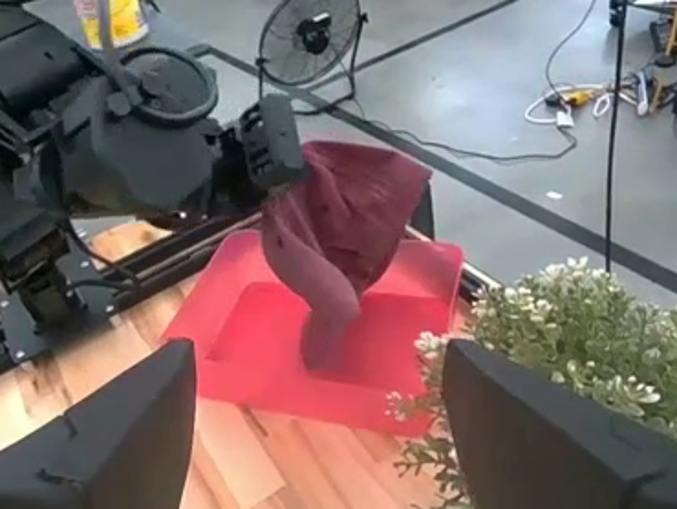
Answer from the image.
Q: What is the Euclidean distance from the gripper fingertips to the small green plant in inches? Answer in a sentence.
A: From the fingertips, the distance to the small green plant comes to 9.3 in.
